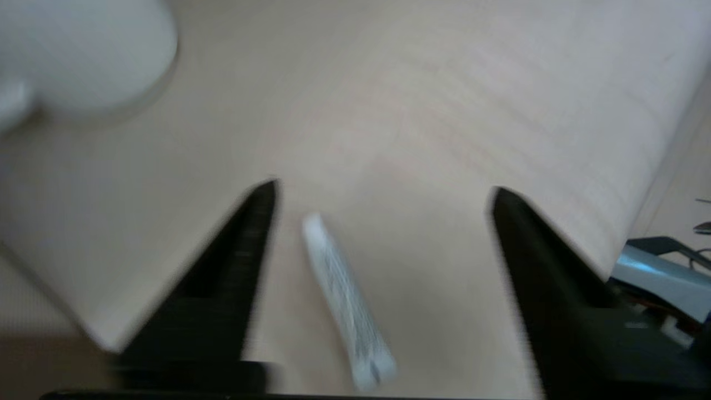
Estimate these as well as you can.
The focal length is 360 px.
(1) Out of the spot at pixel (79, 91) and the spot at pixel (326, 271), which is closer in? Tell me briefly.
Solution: The spot at pixel (326, 271) is closest.
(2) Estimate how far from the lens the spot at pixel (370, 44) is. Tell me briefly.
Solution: Around 20.7 centimeters.
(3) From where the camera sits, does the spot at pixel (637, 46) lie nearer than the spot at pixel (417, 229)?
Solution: Nope.
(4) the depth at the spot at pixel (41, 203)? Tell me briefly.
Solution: Roughly 17.7 centimeters from the viewpoint.
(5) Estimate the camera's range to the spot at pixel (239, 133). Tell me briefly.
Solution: It's about 18.4 centimeters away.
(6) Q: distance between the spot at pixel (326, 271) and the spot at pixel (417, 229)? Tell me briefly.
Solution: I'd say 4.5 centimeters.
